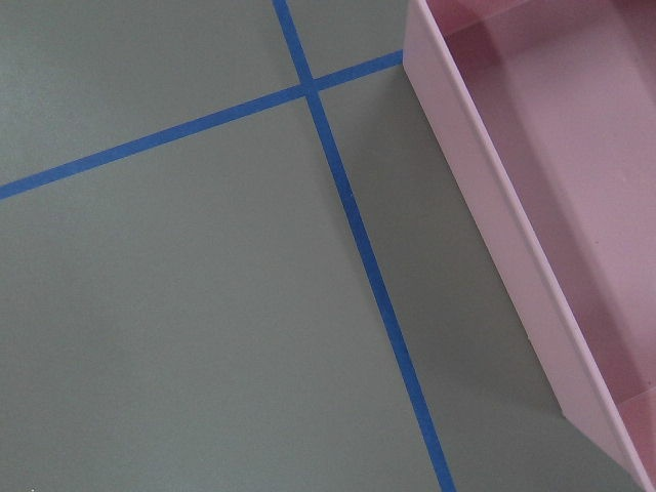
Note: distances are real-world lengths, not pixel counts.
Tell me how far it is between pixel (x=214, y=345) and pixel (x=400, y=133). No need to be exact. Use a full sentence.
From pixel (x=214, y=345) to pixel (x=400, y=133) it is 21 centimeters.
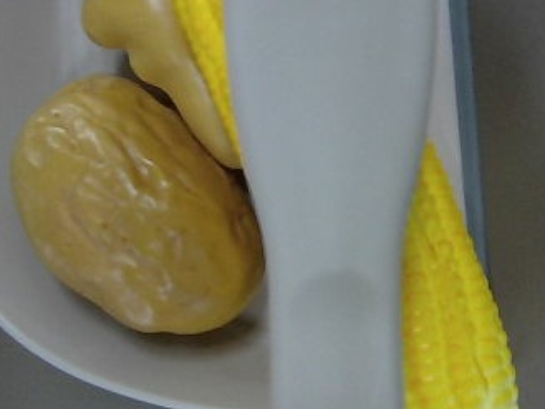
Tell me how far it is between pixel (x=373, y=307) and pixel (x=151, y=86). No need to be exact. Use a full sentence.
From pixel (x=373, y=307) to pixel (x=151, y=86) it is 15 centimeters.
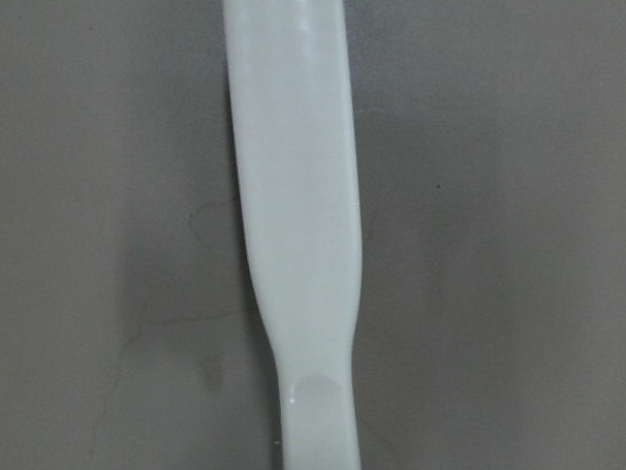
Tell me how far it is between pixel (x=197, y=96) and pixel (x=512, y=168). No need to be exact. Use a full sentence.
From pixel (x=197, y=96) to pixel (x=512, y=168) it is 14 centimeters.
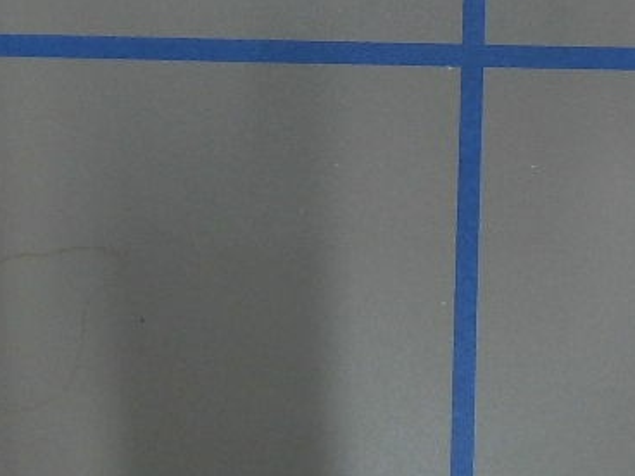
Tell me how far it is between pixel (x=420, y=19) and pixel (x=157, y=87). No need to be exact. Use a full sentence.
From pixel (x=420, y=19) to pixel (x=157, y=87) it is 12 centimeters.
